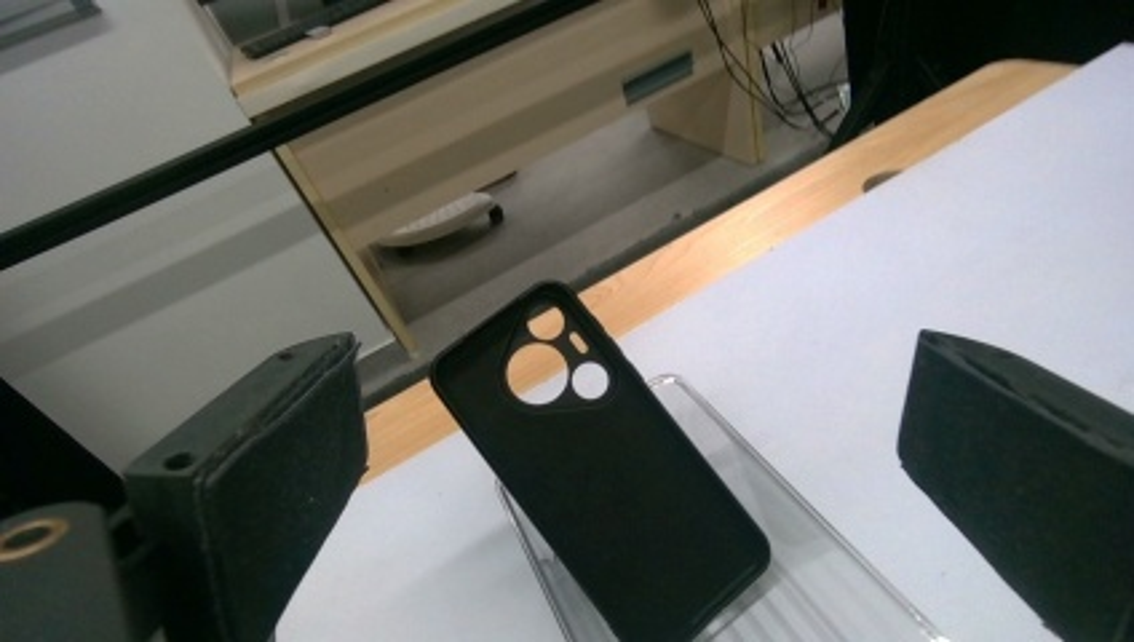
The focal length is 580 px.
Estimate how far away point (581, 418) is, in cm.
26.9
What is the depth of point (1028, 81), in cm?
55.3
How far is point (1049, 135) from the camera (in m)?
0.45
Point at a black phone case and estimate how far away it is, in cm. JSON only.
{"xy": [656, 539], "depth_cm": 25.9}
